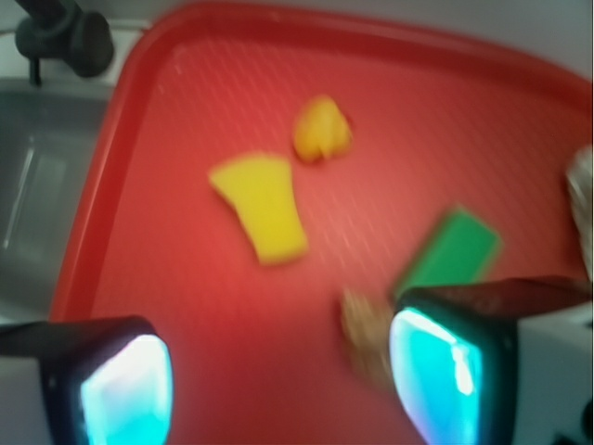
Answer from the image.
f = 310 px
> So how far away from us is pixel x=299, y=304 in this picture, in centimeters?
about 16.3 centimeters
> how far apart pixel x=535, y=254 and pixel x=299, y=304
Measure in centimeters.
about 12.8 centimeters
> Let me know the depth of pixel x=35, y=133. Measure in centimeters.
about 22.3 centimeters
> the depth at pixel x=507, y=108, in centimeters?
about 16.6 centimeters
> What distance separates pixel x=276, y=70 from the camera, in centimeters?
about 18.4 centimeters
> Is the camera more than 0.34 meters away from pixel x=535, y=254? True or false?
false
